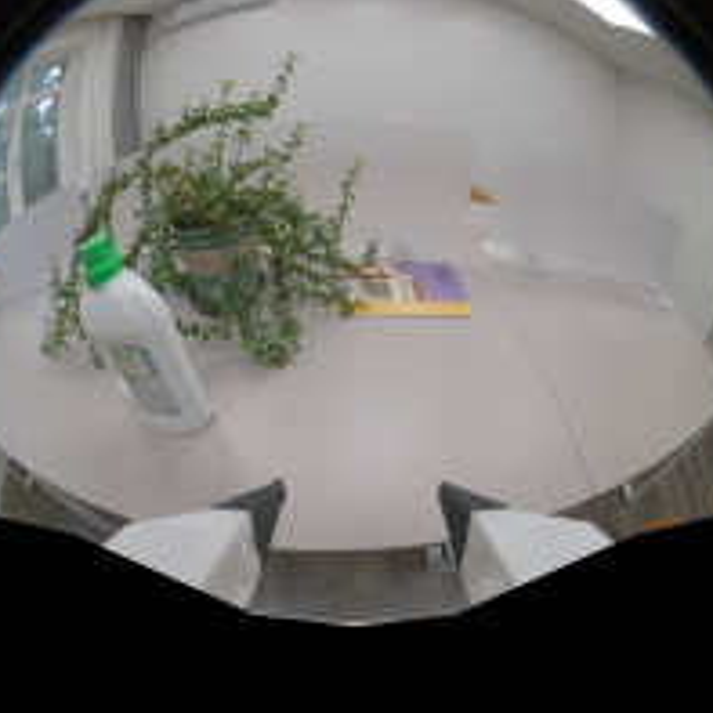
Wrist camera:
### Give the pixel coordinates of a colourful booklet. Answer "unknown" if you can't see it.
column 414, row 284

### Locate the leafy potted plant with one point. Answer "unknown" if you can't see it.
column 222, row 233

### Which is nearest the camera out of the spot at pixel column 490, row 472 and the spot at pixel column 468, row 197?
the spot at pixel column 490, row 472

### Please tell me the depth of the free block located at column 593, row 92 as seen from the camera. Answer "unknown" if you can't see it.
unknown

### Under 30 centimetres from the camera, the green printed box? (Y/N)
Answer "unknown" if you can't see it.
unknown

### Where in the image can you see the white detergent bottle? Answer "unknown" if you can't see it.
column 142, row 345

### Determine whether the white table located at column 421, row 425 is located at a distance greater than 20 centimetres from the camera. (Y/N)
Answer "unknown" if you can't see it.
Y

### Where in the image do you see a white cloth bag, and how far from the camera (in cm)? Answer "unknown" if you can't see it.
unknown

